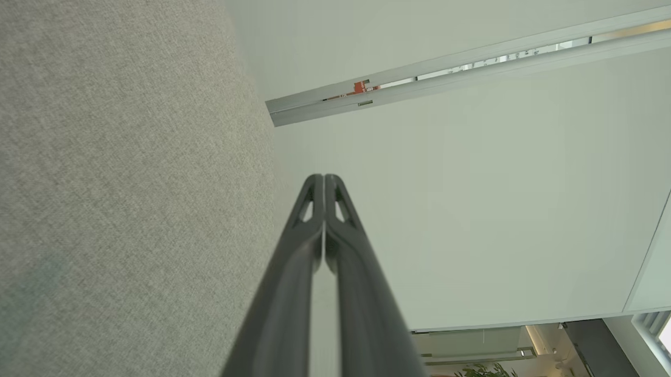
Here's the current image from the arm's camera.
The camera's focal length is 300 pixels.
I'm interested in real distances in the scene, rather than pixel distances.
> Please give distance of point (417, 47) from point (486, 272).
about 77.0 cm
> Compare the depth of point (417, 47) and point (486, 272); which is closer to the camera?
point (417, 47)
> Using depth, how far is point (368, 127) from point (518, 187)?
about 44.4 cm
